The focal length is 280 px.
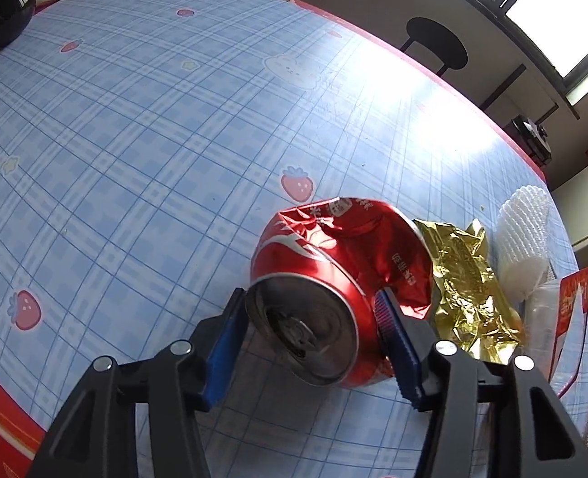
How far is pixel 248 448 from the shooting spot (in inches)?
4.68

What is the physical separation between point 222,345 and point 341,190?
0.158m

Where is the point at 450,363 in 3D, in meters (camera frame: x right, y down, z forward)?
(0.042, 0.034, 0.062)

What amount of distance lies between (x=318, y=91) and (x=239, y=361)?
252mm

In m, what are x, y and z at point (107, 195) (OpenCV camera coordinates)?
(-0.121, -0.026, 0.149)

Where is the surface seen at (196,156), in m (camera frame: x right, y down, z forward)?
(-0.069, -0.057, 0.181)

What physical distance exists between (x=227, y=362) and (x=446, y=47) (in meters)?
1.029

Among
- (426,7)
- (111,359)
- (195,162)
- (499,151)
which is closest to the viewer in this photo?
(111,359)

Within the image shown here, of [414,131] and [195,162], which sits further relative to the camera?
[414,131]

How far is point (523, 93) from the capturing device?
904 millimetres

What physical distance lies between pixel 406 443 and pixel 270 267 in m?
0.160

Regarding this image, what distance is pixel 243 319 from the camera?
0.337ft

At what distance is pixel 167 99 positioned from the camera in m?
0.193

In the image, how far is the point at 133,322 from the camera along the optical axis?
0.422 ft

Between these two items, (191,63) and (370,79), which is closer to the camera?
(191,63)

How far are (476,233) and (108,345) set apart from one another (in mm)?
300

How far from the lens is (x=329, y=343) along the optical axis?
9.8 cm

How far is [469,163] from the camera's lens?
0.997 feet

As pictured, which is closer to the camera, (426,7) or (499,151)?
(499,151)

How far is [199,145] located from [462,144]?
334 millimetres

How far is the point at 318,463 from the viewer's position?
0.124m

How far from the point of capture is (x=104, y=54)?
19.2 centimetres

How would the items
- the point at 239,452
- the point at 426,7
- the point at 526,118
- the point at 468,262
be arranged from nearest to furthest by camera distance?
the point at 239,452 < the point at 468,262 < the point at 426,7 < the point at 526,118
